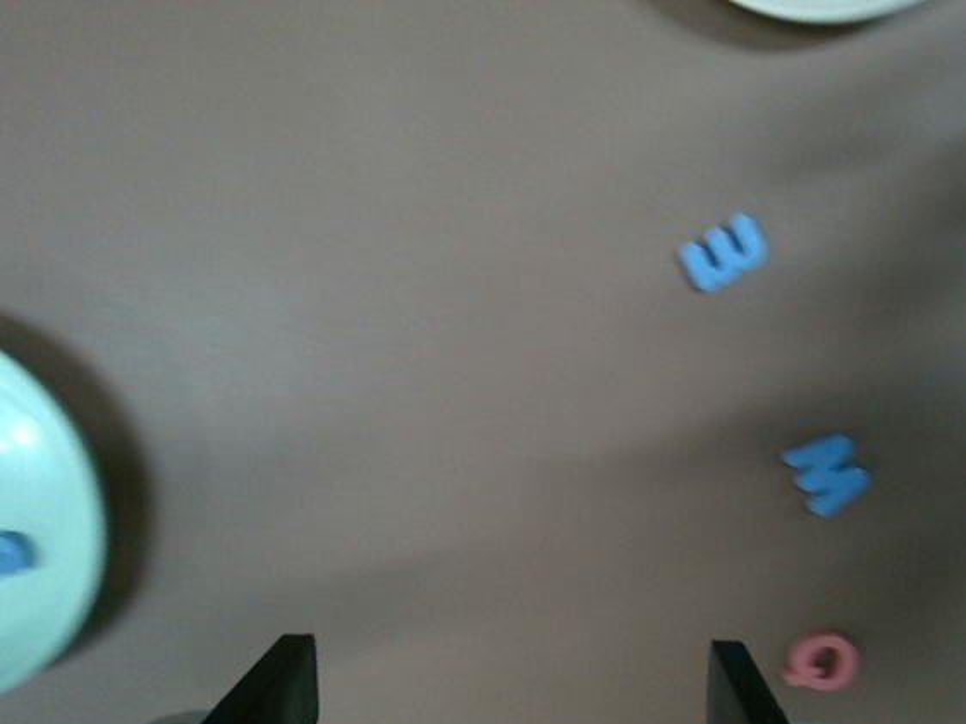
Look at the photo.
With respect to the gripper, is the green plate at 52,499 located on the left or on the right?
left
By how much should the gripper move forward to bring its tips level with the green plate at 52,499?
16.8 cm
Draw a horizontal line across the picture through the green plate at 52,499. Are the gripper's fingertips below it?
yes
